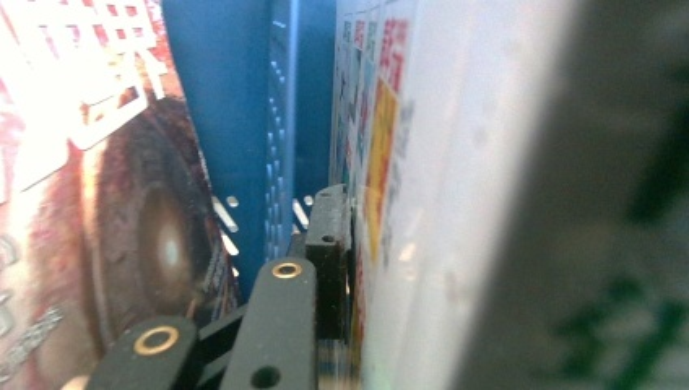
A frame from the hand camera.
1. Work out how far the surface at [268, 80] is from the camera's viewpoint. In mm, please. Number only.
183
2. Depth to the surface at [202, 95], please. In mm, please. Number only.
189
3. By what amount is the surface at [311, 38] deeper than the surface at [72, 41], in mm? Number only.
98
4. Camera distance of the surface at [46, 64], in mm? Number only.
80
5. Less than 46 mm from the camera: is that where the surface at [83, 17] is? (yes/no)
no
